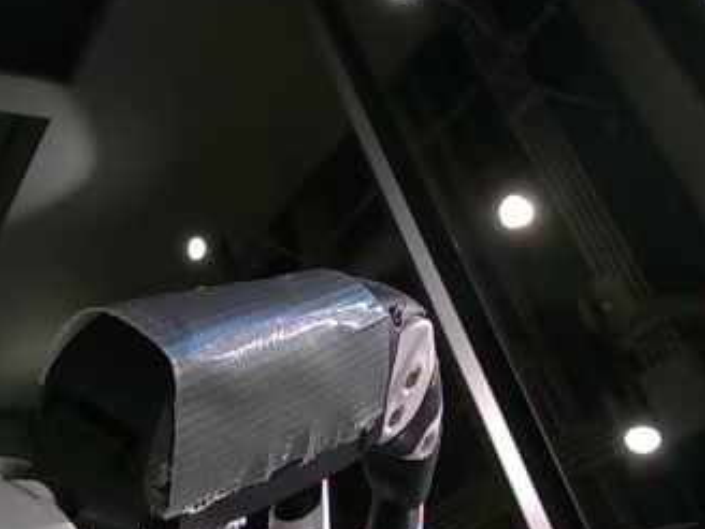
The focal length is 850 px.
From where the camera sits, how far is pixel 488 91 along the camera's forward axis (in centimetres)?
373.3

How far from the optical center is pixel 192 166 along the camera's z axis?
401.1 cm

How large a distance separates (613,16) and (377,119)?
2826 mm

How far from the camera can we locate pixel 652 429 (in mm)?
3137

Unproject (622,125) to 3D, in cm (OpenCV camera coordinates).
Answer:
(99.4, -50.7, 331.2)

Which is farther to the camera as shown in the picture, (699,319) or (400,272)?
(400,272)

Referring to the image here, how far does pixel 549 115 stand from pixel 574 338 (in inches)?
35.33

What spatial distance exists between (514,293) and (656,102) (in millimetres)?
891

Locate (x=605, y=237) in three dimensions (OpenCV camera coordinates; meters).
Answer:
(0.948, -0.094, 3.323)

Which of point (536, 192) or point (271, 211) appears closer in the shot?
point (536, 192)

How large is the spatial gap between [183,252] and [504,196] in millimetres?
1757

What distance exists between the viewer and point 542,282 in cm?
348.9

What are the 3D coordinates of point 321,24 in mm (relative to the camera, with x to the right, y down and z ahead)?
(-35, -254, 936)

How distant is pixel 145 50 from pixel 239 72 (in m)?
0.43

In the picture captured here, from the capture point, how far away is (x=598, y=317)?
3300 millimetres

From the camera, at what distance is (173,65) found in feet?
11.59

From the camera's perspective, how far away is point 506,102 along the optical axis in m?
3.67

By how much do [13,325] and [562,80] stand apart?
3032mm

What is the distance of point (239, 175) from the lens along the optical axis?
4177mm

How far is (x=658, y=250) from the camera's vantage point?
317.5cm

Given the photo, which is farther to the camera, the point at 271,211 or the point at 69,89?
the point at 271,211
